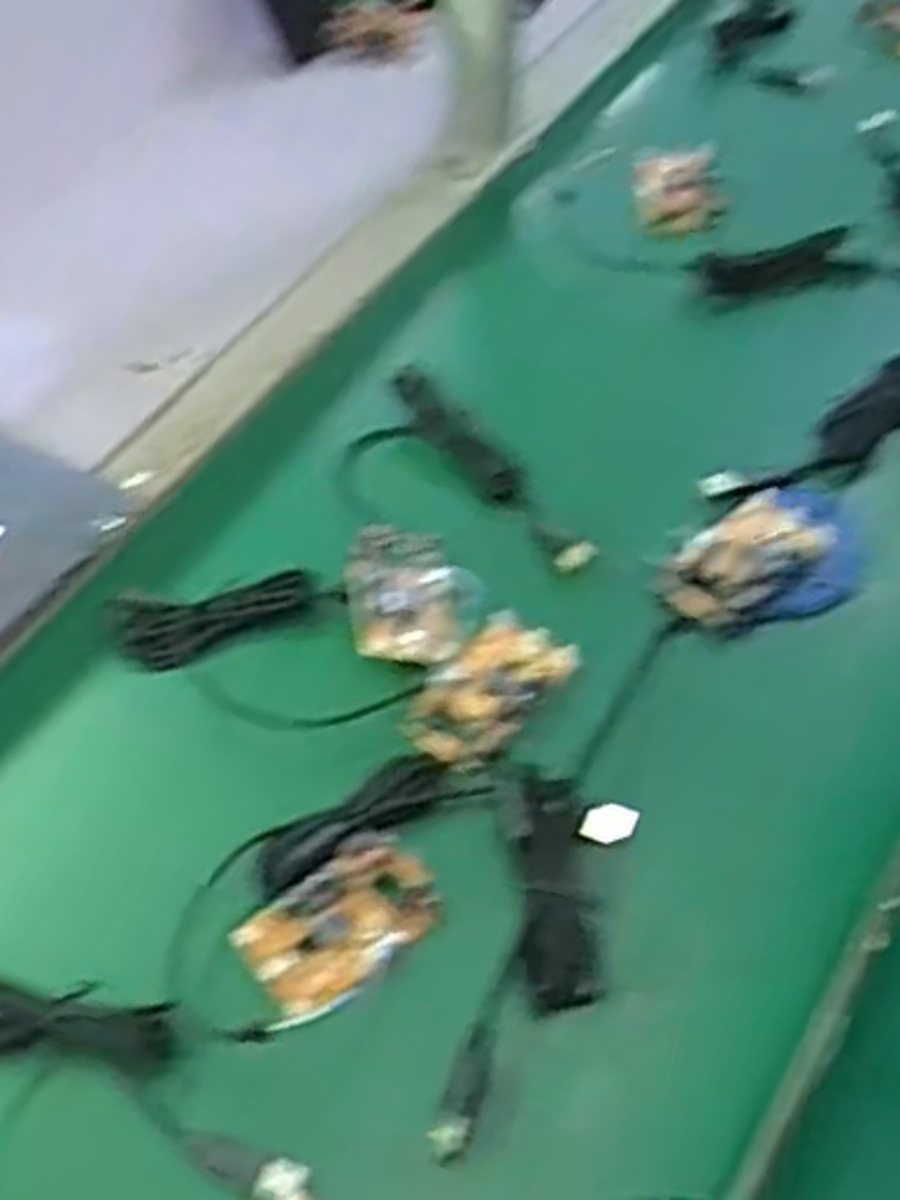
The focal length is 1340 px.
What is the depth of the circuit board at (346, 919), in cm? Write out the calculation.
Endpoints: (259, 987), (424, 863)
Real span ≈ 8.3 cm
Span in pixels = sqrt((424 - 259)^2 + (987 - 863)^2) = 206 px
Depth = focal length * real span / span in pixels = 1340 * 8.3 / 206 = 54.0 cm
